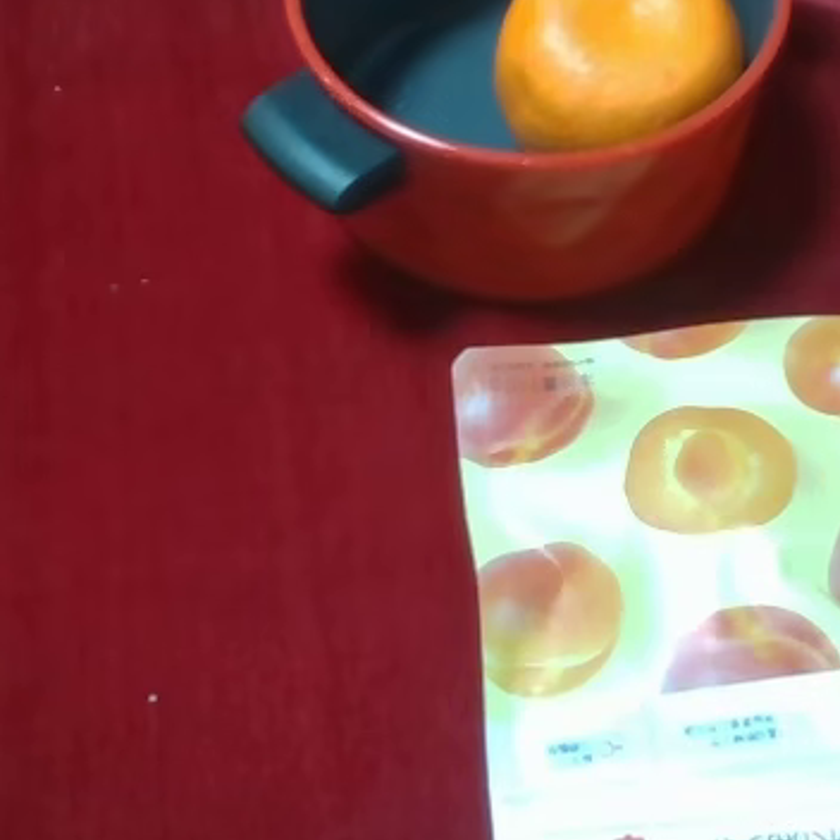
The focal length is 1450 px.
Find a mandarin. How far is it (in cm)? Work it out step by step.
Pixel: (616, 41)
Edges: (494, 72), (732, 12)
Span in the image = √((732 - 494)² + (72 - 12)²) = 245 px
True span ≈ 7.1 cm
Distance from the camera = focal length · true span / span in the image = 1450 · 7.1 / 245 = 42.0 cm
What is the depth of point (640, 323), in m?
0.44
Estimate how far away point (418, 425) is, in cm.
42.4
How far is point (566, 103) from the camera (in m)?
0.42
